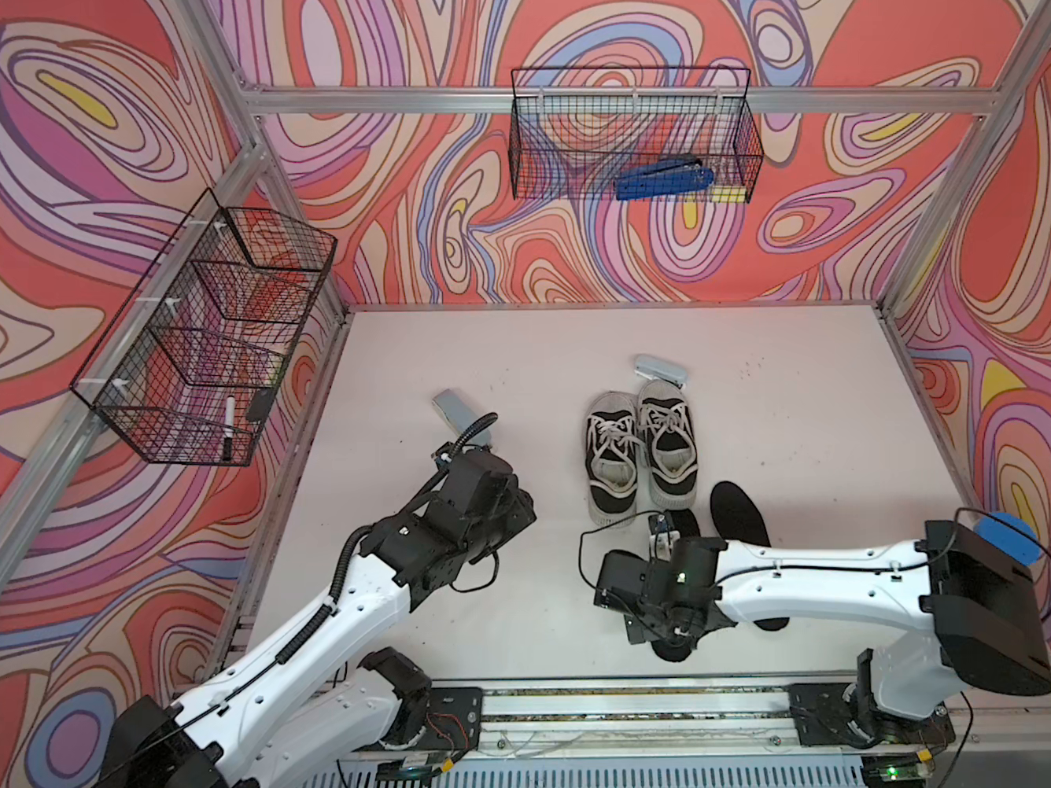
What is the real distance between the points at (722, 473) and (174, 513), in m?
0.817
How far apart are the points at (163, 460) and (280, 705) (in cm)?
50.6
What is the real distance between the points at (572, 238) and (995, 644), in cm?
92.0
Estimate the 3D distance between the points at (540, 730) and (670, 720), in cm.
17.1
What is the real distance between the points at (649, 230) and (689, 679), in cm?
77.5
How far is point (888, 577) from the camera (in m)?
0.460
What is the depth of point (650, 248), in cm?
116.7
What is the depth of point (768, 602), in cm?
51.7
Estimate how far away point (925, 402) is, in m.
1.128
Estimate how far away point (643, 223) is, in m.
1.128
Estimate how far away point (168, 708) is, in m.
0.417
